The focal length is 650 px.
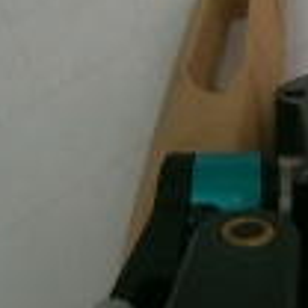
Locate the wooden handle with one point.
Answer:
[208,66]

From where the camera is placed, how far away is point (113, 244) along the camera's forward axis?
115 millimetres

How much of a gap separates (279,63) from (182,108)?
0.061 feet

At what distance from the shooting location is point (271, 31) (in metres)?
0.100

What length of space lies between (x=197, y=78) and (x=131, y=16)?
0.113 feet

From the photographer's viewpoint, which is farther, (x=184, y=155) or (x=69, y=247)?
(x=69, y=247)

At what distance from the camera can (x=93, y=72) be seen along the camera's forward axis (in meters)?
0.126

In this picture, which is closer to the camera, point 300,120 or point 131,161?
point 300,120

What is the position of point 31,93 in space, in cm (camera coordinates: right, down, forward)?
(-2.3, -1.2, 12.8)

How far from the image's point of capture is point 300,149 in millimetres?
87

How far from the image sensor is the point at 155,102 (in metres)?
0.121

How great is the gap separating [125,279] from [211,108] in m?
0.032

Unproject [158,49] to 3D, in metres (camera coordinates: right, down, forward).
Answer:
(0.001, -0.020, 0.124)

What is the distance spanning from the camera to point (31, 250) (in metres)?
0.118

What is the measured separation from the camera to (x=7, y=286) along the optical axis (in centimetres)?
11.7

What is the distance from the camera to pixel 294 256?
6.4 centimetres
